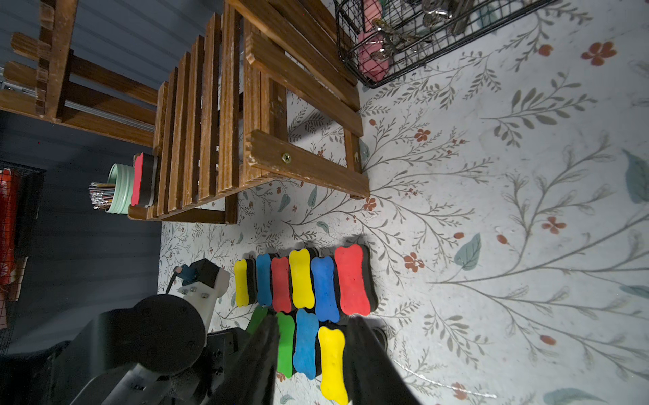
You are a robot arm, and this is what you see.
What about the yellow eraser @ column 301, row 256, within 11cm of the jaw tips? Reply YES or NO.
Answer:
NO
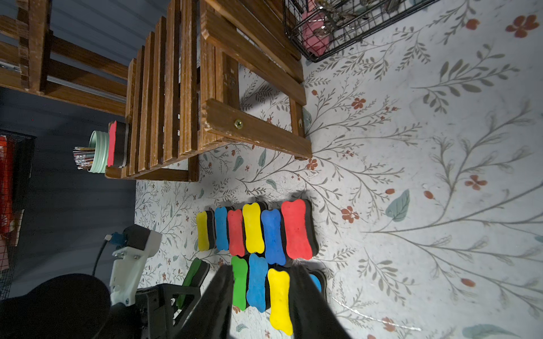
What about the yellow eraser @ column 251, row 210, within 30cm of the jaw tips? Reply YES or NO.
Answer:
YES
